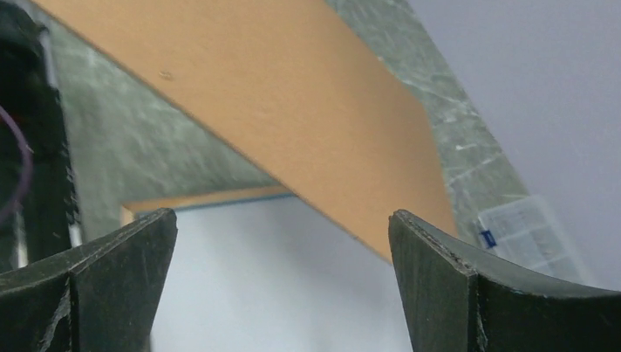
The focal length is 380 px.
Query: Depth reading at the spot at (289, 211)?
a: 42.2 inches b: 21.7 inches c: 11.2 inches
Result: b
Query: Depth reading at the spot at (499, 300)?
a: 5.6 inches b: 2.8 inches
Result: b
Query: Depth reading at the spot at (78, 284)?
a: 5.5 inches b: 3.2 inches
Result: b
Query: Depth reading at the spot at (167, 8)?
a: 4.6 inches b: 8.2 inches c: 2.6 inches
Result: b
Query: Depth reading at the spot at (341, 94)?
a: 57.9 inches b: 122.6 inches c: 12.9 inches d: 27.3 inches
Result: c
